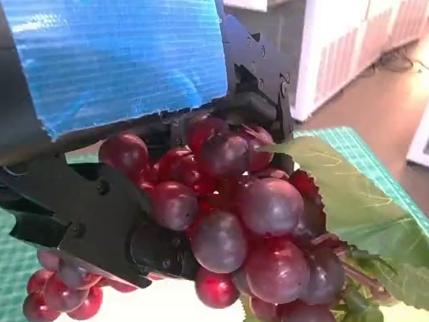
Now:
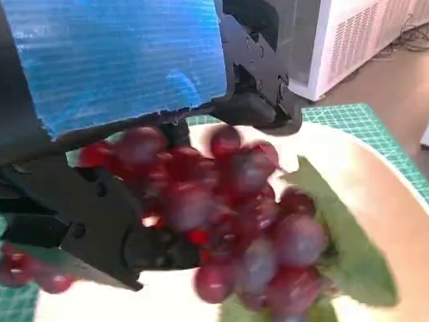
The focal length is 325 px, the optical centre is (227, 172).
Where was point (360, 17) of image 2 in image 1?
[342, 40]
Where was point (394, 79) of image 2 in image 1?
[378, 98]
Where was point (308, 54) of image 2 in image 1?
[294, 76]
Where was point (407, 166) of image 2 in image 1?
[393, 186]
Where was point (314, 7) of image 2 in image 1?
[298, 31]
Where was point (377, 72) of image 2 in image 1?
[361, 91]
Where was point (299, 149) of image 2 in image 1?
hidden
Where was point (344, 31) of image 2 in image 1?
[327, 54]
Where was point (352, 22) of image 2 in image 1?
[335, 45]
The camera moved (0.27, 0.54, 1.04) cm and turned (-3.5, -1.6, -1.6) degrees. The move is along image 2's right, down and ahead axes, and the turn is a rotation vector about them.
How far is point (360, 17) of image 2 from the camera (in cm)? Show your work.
In image 1: (342, 40)
Lens distortion: small
With the camera's turn undone = (342, 40) rotated by (3.5, 1.6, 1.6) degrees = (360, 18)
Parallax in y = 18 - 17 = 1 px, too small to triangulate
Estimated depth ≈ 176.4 cm
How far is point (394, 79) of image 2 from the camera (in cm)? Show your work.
In image 1: (378, 98)
Lens distortion: small
With the camera's turn undone = (378, 98) rotated by (3.5, 1.6, 1.6) degrees = (394, 80)
Parallax in y = 80 - 79 = 1 px, too small to triangulate
Estimated depth ≈ 201.4 cm
